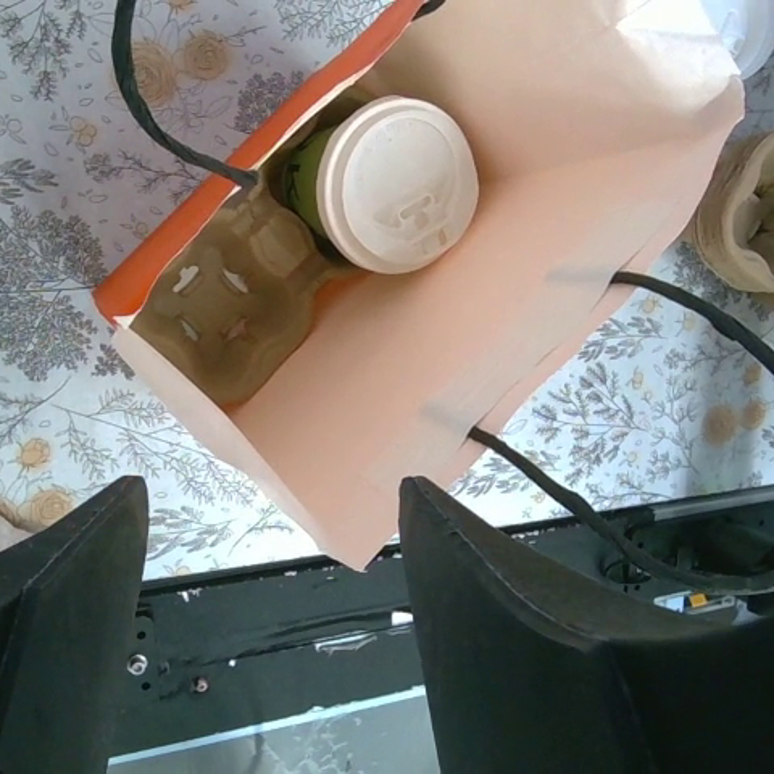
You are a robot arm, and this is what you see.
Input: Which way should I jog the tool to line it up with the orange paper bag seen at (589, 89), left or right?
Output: right
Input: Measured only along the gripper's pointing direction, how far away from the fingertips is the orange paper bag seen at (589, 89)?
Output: 195 mm
